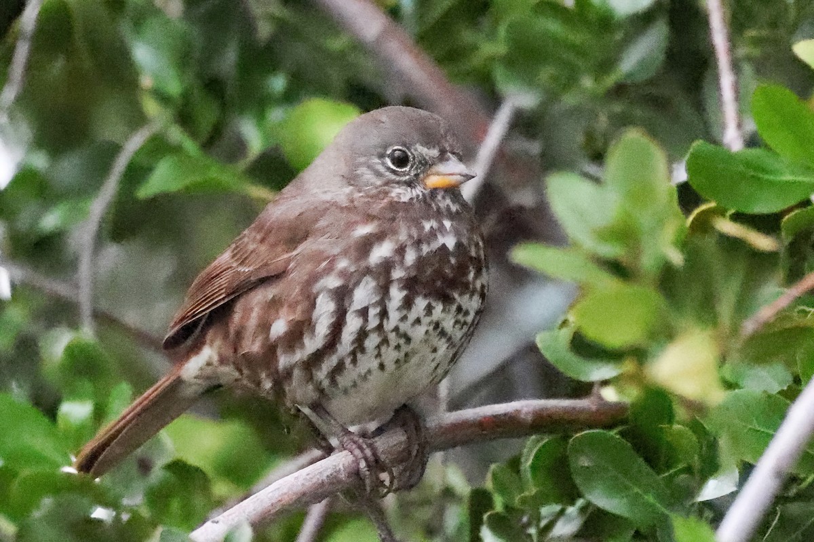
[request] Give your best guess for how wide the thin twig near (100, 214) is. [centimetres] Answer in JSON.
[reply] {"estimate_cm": 0.6}
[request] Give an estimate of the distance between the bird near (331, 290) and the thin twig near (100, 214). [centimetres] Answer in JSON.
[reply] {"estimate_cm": 12.1}
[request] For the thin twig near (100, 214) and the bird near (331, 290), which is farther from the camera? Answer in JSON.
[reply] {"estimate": "thin twig"}
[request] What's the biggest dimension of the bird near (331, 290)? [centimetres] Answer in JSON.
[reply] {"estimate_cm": 16.4}
